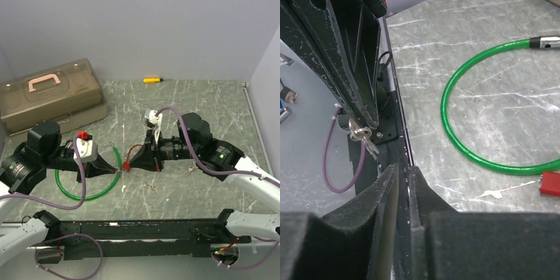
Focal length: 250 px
What depth would a depth sensor at the camera report for the surface at (x=382, y=144)? Answer in inches.
20.5 inches.
What depth would a depth sensor at the camera report for the surface at (x=507, y=28)? Answer in inches.
20.8 inches.
What depth would a depth sensor at the camera report for the surface at (x=334, y=20)? Answer in inches.
5.4 inches.
What depth would a depth sensor at the camera report for the surface at (x=474, y=111)? Answer in inches.
19.0 inches.
What depth would a depth sensor at the camera report for the surface at (x=445, y=163)? Answer in inches.
18.2 inches.
What depth would a depth sensor at the camera report for the surface at (x=398, y=47)? Answer in inches.
24.0 inches.
